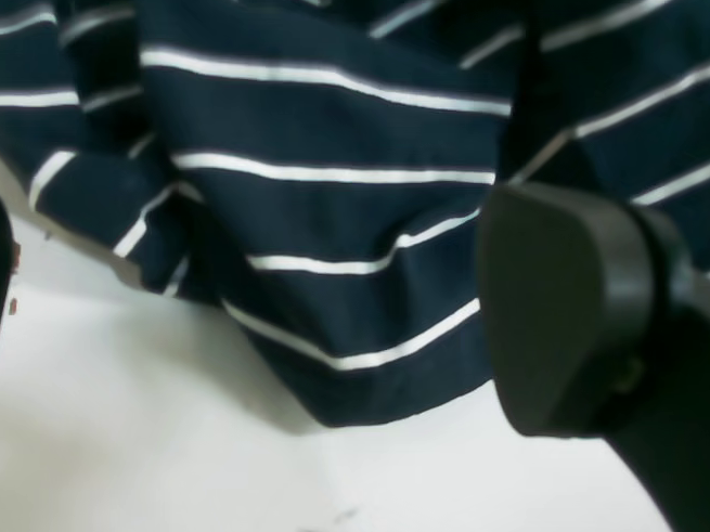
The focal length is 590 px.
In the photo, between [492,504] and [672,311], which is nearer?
[672,311]

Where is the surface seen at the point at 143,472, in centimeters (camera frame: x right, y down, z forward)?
(-5.9, 5.8, 15.8)

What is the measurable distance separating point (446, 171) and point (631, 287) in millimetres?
103

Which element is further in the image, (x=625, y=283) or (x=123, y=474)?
(x=123, y=474)

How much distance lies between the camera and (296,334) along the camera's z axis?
0.155 meters

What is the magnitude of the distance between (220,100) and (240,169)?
1.8 cm

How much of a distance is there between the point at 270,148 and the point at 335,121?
0.019 metres

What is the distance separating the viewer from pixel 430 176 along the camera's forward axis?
168mm

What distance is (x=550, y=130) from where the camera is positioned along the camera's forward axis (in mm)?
190

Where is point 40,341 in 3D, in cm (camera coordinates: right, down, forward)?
(-9.0, 2.2, 15.8)

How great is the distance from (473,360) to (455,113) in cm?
7.0

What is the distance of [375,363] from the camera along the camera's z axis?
15.7 cm

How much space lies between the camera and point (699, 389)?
70 millimetres

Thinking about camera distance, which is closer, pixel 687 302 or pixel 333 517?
pixel 687 302

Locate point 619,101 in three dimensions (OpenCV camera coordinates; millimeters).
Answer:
(75, -48, 184)

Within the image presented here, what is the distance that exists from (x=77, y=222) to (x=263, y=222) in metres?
0.049

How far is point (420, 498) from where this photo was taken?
0.178 meters

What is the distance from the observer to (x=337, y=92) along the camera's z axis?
155 millimetres

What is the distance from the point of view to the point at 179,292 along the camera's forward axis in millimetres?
164

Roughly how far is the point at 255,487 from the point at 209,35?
0.123 metres

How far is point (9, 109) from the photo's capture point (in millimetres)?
144
